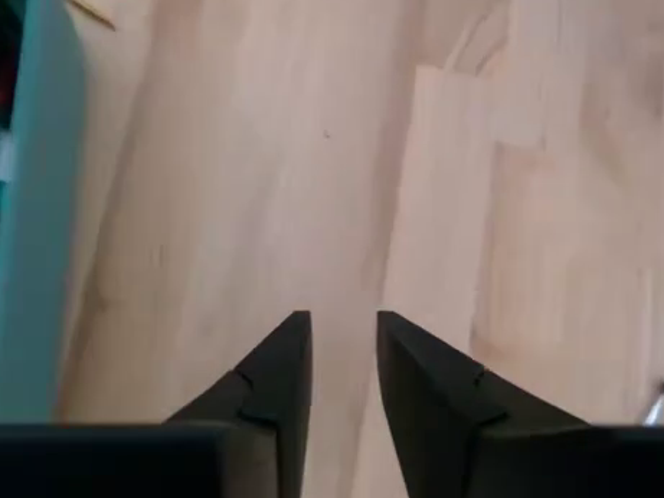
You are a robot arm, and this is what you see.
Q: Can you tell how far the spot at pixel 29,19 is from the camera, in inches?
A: 5.9
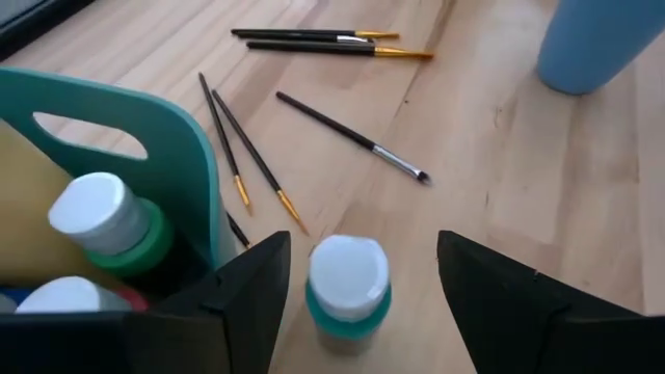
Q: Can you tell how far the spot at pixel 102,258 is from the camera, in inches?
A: 5.3
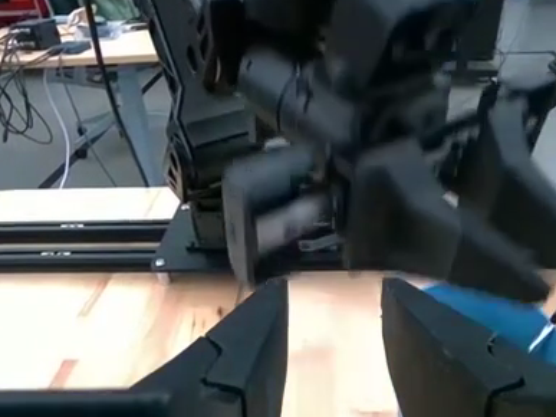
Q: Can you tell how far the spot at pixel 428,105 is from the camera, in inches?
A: 8.0
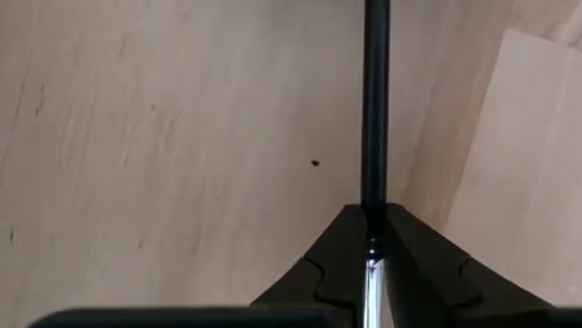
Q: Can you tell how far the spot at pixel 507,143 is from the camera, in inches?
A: 4.3
